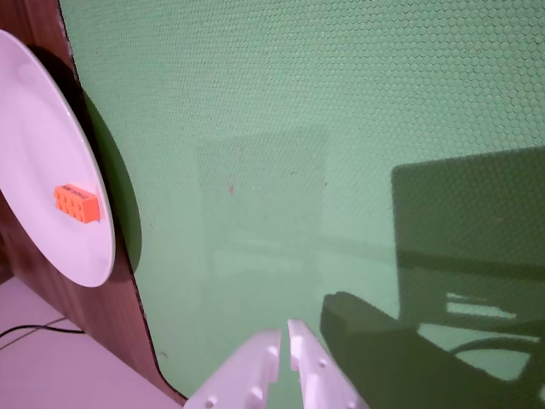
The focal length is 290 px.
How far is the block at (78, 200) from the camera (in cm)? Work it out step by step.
Actual span ≈ 2.3 cm
Opposite edges: (71, 217), (83, 190)
Apparent span = √((83 - 71)² + (217 - 190)²) = 30 px
Distance from the camera = focal length · actual span / apparent span = 290 · 2.3 / 30 = 22.2 cm
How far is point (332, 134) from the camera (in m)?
0.103
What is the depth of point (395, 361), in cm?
12.1
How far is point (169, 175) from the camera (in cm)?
16.5
